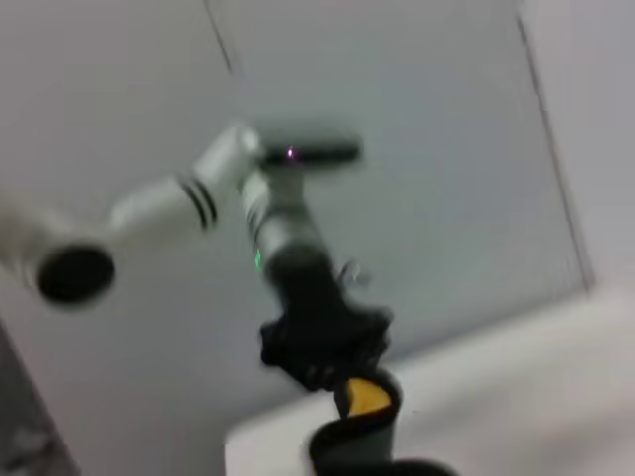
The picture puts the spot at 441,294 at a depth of 87.0 cm.
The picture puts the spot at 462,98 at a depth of 82.8 cm.
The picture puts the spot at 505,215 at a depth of 86.9 cm.
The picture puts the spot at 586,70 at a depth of 76.1 cm.
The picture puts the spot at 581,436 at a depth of 60.6 cm.
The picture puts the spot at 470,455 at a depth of 63.2 cm.
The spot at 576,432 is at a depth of 61.4 cm.
